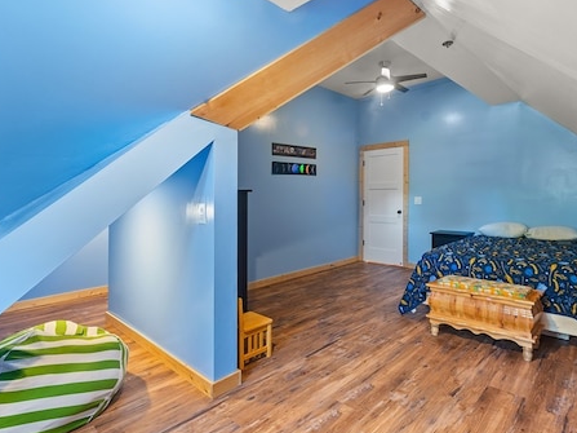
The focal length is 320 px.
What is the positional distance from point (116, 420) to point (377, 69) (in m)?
4.59

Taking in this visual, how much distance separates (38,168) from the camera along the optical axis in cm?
178

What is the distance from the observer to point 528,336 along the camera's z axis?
2.28 m

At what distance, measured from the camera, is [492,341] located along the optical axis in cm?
263

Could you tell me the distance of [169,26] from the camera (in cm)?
137

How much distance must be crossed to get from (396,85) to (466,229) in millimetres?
2462

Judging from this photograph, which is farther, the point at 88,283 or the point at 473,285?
the point at 88,283

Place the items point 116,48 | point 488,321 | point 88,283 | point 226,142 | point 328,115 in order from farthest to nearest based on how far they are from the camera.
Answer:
point 328,115 > point 88,283 > point 488,321 > point 226,142 > point 116,48

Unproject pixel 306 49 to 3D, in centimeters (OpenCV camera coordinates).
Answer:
(13, -109, 205)

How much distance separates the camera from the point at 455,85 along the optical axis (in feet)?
15.4

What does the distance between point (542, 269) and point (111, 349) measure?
3.32 meters

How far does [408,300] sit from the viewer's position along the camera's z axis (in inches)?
129

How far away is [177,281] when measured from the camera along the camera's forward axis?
251cm

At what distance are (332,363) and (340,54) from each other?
2.27 metres

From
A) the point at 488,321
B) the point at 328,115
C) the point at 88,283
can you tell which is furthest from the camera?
the point at 328,115

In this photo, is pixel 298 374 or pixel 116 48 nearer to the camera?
pixel 116 48

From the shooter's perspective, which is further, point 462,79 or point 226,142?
point 462,79

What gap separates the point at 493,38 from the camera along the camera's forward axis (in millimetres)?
1812

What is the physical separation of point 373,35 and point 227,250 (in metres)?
1.84

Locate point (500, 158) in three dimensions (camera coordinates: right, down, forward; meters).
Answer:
(3.12, -0.85, 4.30)

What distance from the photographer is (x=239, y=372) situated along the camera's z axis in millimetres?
2308

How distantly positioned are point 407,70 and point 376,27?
2602 mm

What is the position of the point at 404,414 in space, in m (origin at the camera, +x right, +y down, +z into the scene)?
(0.69, 1.15, 1.87)
